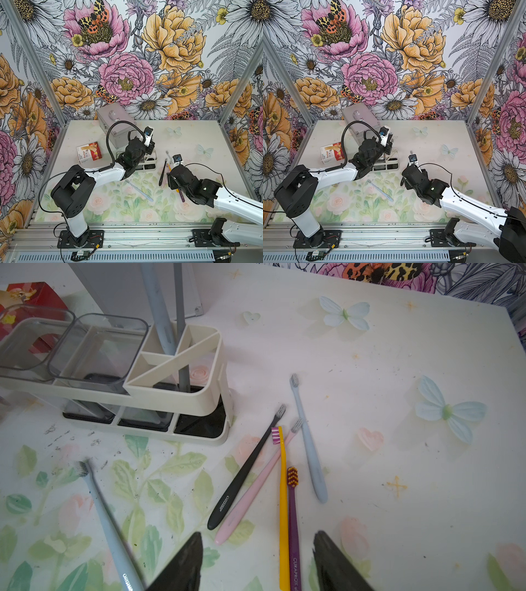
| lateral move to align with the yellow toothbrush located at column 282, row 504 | Right by 0.028 metres. |
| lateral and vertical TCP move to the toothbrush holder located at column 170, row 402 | Left by 0.081 metres, up by 0.037 metres. |
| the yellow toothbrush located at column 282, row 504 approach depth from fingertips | 0.103 metres. |
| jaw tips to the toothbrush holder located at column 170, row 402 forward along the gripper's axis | 0.099 metres. |
